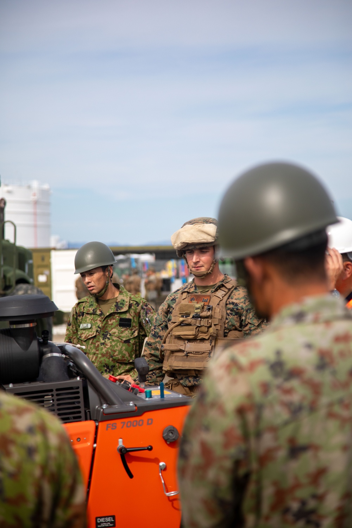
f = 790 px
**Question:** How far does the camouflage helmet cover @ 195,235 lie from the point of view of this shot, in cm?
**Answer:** 363.3 cm

